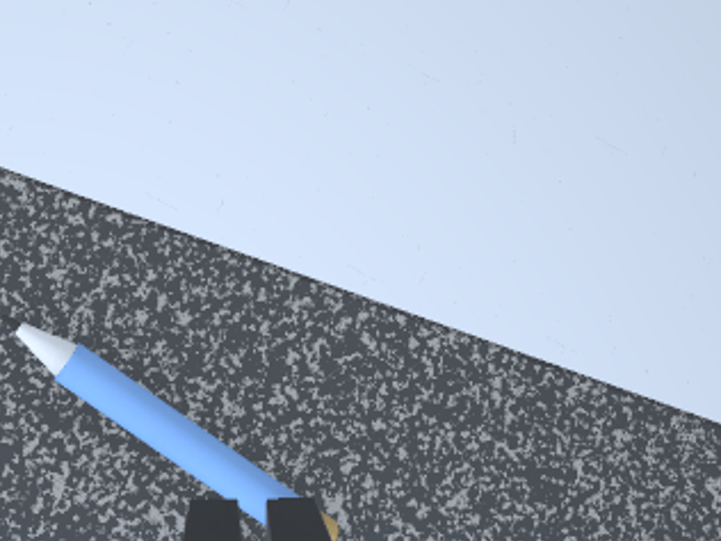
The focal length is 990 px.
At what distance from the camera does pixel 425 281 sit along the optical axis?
3.312 ft

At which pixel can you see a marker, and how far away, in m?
[156, 423], 0.277 m

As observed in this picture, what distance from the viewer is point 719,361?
1113 mm

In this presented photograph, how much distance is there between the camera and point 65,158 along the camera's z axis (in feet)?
2.93

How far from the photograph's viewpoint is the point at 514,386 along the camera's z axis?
0.33m
